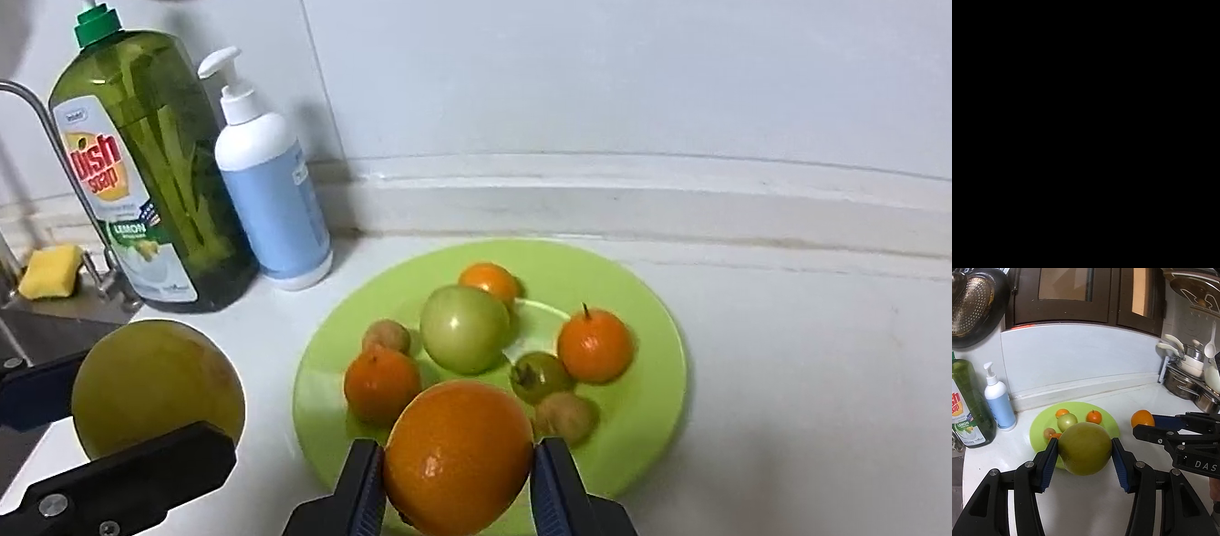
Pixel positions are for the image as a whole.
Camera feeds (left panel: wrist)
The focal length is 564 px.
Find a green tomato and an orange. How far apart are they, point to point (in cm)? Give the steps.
Green tomato: at (465, 327), depth ≈ 29.9 cm
Orange: at (457, 474), depth ≈ 10.7 cm
Difference across the image ≈ 2.0 cm
Depth difference = 29.9 - 10.7 = 19.2 cm
Distance = √(difference across the image² + depth difference²) = √(2.0² + 19.2²) = 19.3 cm
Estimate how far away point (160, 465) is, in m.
0.11
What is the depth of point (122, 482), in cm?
10.4
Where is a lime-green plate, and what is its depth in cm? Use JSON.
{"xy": [651, 396], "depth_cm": 27.4}
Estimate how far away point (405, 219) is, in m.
0.45
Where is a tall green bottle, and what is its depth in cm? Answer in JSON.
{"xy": [155, 168], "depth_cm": 33.6}
